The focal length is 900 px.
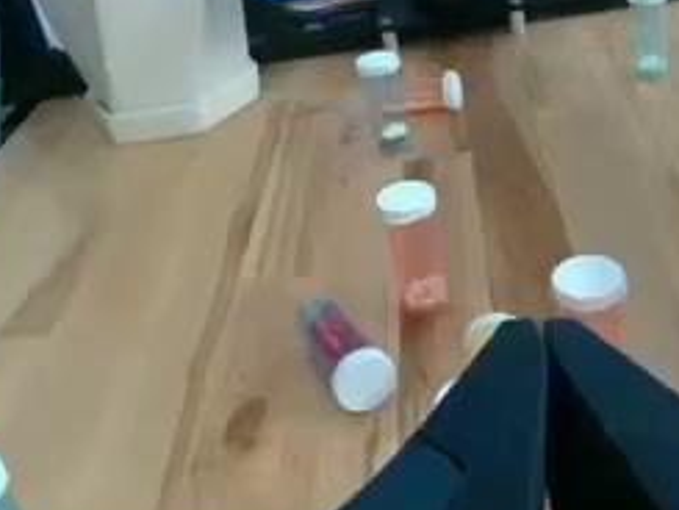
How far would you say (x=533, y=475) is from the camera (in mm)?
67

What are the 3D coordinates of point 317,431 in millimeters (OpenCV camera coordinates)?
(-7, 71, 378)

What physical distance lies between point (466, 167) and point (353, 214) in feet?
0.251

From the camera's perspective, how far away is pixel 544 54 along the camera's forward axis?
667mm

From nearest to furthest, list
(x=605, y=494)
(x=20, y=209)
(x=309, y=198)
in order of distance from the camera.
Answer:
(x=605, y=494) < (x=309, y=198) < (x=20, y=209)

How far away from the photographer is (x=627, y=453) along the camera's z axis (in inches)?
2.73

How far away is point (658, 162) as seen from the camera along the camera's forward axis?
1.628 ft

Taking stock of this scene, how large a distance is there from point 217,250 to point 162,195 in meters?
0.096

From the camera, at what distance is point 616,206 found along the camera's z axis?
46.7 cm

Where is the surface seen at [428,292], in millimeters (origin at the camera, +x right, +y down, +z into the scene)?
(43, 17, 426)

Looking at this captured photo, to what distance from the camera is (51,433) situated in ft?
1.371

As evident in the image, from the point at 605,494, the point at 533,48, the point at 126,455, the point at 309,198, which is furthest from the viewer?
the point at 533,48

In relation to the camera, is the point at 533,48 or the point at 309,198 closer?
the point at 309,198

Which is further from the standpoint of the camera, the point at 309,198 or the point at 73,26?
the point at 73,26

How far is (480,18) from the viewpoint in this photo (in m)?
0.731

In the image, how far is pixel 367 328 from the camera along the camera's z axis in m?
0.429

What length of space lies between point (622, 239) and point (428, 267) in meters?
0.104

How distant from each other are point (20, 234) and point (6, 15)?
0.262m

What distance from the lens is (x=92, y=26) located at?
2.050ft

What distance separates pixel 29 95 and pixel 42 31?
0.179 ft

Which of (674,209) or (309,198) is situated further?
(309,198)

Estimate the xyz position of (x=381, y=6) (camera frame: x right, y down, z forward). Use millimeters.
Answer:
(37, -207, 742)

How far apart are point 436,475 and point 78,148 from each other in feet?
2.164
